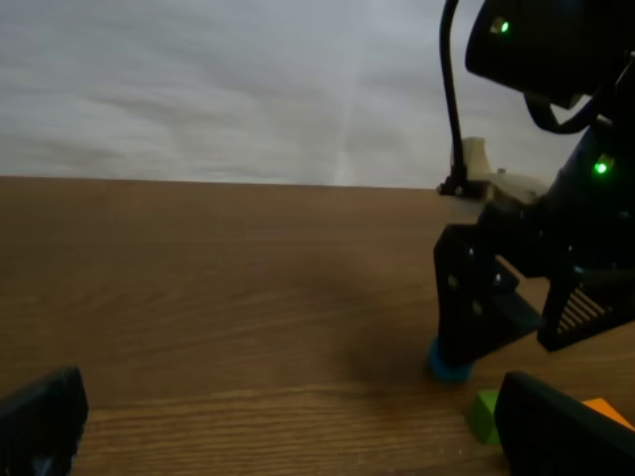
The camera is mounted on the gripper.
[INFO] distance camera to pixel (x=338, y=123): 64 centimeters
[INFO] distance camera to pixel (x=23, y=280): 37 centimeters
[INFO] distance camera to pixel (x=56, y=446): 8 centimeters
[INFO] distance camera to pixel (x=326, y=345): 37 centimeters
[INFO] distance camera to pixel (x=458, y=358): 27 centimeters
